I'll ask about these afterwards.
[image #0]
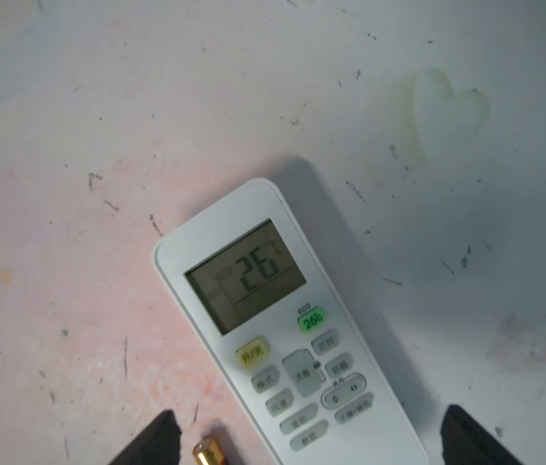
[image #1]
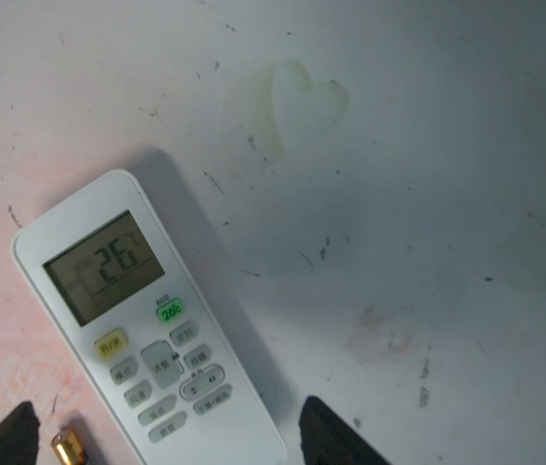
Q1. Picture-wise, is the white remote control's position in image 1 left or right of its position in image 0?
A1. Left.

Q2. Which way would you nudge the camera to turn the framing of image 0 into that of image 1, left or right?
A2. Right.

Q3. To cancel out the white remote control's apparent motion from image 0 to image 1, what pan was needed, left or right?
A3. Left.

